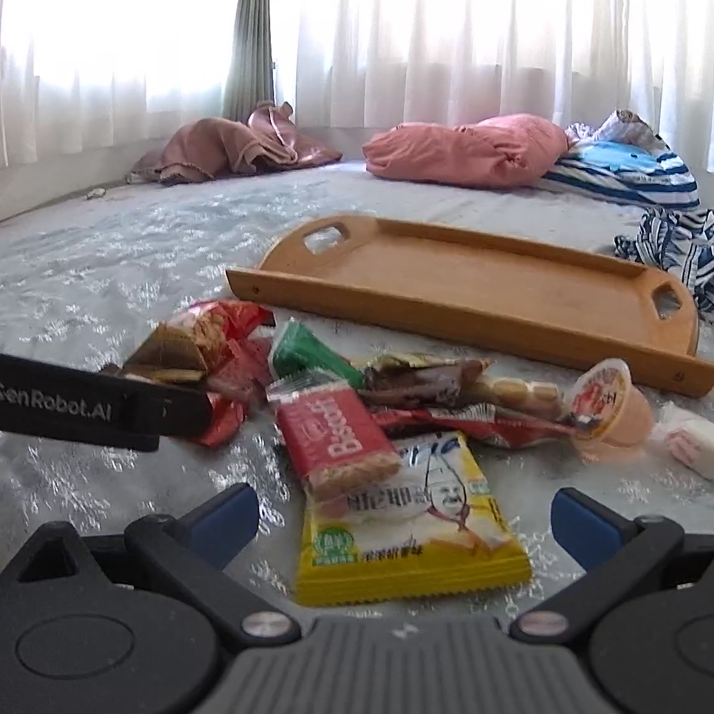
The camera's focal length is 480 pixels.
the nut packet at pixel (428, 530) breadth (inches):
2.7
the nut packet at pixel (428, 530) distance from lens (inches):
6.1
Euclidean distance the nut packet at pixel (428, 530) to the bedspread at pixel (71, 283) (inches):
18.4
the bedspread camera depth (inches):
16.0
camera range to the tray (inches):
15.1
